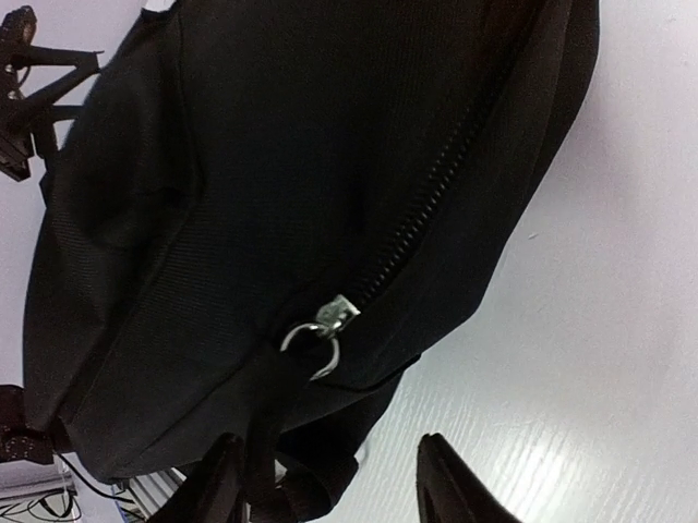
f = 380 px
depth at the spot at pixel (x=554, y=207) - 13.5 cm
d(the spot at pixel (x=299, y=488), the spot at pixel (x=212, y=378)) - 7.2 cm
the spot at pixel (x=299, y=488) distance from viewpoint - 15.8 cm
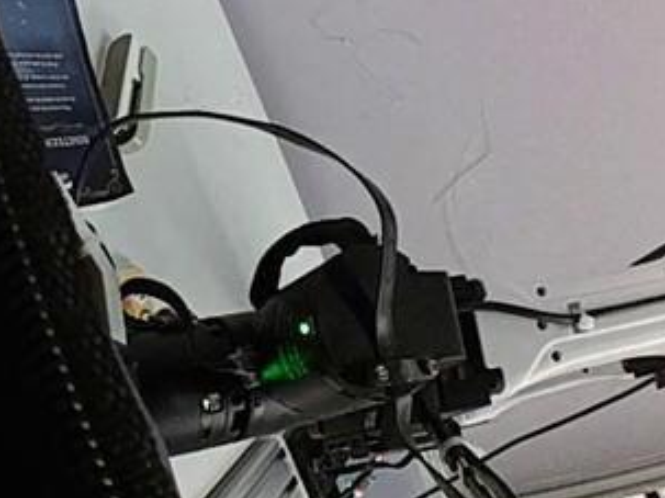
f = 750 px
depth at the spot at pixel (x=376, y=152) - 84.7 cm
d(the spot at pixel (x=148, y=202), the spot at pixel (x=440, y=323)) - 36.0 cm
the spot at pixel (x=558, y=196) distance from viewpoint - 79.9 cm
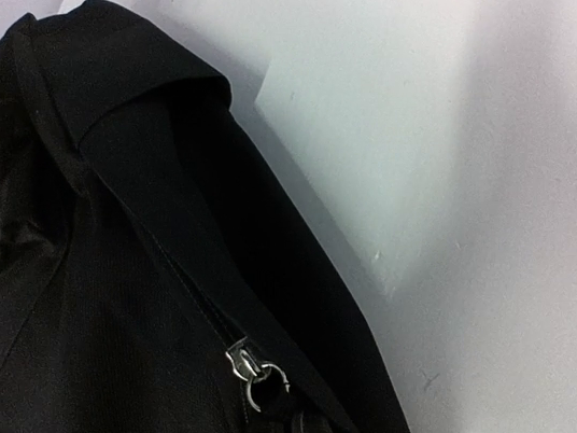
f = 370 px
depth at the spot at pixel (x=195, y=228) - 11.8 cm
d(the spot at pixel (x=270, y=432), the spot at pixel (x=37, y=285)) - 18.6 cm
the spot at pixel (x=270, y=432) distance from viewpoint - 7.0 cm
